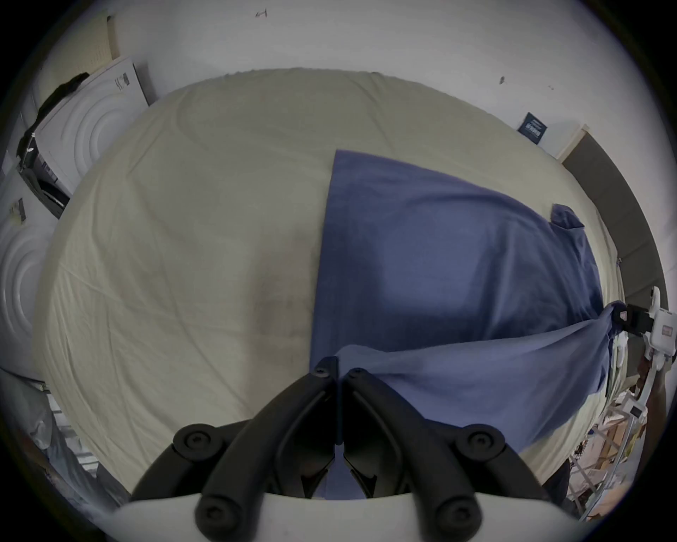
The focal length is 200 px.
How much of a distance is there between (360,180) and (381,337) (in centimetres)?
15.9

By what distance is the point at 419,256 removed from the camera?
0.172 m

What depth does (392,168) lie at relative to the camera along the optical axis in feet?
0.702

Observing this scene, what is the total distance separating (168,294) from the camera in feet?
0.466

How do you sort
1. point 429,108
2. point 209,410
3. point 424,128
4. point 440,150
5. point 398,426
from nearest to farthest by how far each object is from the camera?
point 398,426, point 209,410, point 440,150, point 424,128, point 429,108

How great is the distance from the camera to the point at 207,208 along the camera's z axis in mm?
178

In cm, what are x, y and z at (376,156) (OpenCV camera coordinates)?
(4.8, -14.7, 22.5)

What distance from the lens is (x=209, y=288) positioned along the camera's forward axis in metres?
0.149

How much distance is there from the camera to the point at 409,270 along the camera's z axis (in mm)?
166

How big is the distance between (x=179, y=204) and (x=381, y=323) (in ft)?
0.821

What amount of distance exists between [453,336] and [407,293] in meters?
0.055

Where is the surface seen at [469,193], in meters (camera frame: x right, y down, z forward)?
(0.169, -0.101, 0.212)

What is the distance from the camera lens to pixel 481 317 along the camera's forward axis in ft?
0.504

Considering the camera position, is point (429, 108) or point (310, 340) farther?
point (429, 108)

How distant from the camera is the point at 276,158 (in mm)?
212

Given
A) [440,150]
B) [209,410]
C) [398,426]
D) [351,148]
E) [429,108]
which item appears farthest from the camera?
[429,108]

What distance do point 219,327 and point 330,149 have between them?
23.7 centimetres

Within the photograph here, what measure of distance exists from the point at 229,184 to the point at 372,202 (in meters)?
0.161

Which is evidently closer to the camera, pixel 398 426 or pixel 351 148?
pixel 398 426

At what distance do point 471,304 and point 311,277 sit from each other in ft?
0.483

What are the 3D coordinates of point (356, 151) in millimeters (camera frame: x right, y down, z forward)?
(23, -156, 229)

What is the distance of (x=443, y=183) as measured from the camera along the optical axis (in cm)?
21.4

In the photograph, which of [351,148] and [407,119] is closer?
[351,148]
